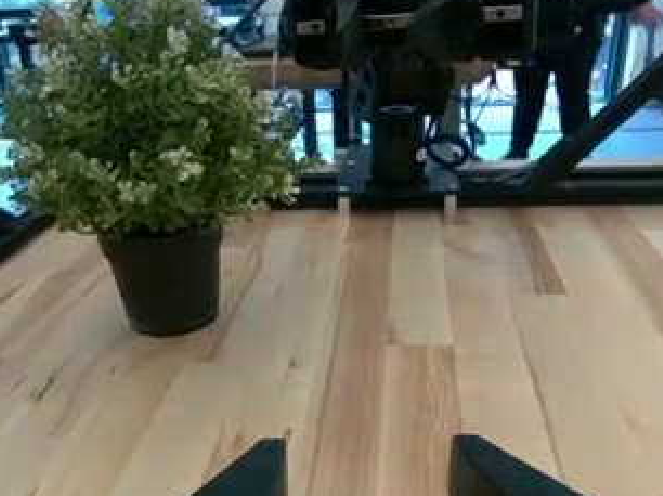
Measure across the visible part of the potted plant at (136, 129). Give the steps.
Physical size ≈ 15.6 cm
Opposite edges: (37, 20), (224, 225)
Size in the image = √((224 − 37)² + (225 − 20)²) = 277 px
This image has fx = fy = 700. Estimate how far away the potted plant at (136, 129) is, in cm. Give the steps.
Depth = focal length × physical size ÷ size in the image = 700 × 15.6 ÷ 277 = 39.4 cm
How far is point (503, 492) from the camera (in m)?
0.085
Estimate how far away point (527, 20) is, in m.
0.496
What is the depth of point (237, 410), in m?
0.406
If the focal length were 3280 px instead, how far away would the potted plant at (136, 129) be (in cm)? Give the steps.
Depth = focal length × physical size ÷ size in the image = 3280 × 15.6 ÷ 277 = 184.7 cm
